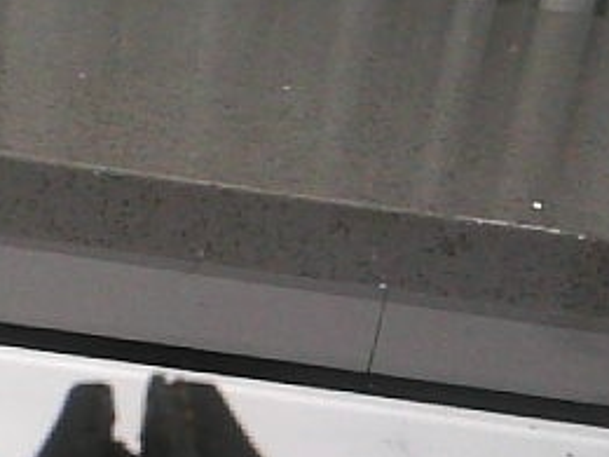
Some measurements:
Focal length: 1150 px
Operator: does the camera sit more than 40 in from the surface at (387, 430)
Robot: nope
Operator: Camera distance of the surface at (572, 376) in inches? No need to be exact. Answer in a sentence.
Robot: Relative to the camera, the surface at (572, 376) sits at a depth of 22 in.
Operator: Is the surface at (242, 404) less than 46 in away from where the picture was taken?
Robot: yep
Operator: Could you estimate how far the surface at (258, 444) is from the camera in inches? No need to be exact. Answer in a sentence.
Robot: The surface at (258, 444) lies at roughly 20 in from the camera.
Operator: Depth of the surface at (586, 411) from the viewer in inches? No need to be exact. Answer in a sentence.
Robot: The z-distance from the camera to the surface at (586, 411) is 23 in.
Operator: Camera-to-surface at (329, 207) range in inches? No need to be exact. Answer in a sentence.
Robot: From the viewpoint of this photo, the surface at (329, 207) is 20 in away.
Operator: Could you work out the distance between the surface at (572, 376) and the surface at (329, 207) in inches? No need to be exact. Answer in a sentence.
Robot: Measured point to point, the surface at (572, 376) and the surface at (329, 207) are 6 in apart.
